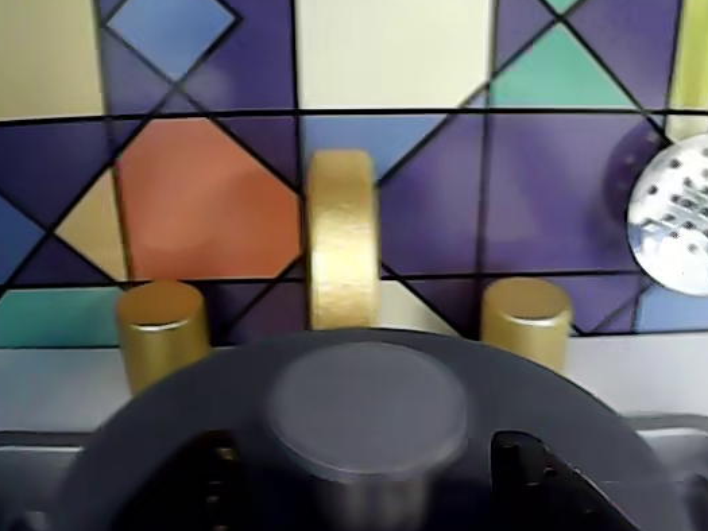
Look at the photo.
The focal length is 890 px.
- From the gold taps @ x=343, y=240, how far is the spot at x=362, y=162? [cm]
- about 2.5 centimeters
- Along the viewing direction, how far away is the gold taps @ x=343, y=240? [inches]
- about 7.3 inches
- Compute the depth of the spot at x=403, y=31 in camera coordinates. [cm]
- about 23.3 centimeters
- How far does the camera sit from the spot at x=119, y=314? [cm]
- about 23.9 centimeters
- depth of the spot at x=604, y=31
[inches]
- about 9.2 inches
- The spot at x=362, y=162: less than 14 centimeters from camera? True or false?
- false
